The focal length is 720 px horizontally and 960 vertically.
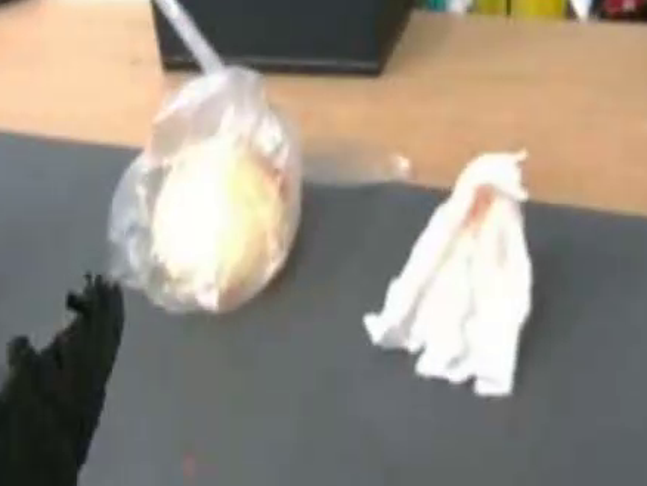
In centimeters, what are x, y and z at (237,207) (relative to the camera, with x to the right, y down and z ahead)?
(-4.4, -1.3, 37.6)

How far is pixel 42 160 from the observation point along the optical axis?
54.9 centimetres

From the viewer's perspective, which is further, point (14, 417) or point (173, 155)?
point (173, 155)

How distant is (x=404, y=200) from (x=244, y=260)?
0.120 meters

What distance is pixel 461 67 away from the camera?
0.591 m

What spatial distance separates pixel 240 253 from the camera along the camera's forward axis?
0.376m

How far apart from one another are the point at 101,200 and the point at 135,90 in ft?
0.548

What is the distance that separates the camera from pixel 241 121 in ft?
1.236

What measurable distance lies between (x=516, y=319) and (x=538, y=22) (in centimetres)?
37.1

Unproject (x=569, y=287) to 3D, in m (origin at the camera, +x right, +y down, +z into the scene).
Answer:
(0.130, 0.018, 0.372)

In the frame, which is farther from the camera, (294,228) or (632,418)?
(294,228)

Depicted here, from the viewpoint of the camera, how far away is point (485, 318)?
34.0cm

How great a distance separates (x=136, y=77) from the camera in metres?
0.664

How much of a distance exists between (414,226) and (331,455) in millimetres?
149

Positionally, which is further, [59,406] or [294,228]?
[294,228]

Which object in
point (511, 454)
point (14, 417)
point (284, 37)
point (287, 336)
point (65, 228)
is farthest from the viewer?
point (284, 37)

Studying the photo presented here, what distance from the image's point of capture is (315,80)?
0.602m

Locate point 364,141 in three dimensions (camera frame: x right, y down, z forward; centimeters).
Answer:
(2.9, -5.4, 51.6)

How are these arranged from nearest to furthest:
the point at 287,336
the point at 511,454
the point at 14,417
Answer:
the point at 14,417 < the point at 511,454 < the point at 287,336

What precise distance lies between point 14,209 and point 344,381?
0.277 m

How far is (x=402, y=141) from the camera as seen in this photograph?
0.511m

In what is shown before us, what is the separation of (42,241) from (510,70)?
36.4 cm

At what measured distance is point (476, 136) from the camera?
0.504 meters
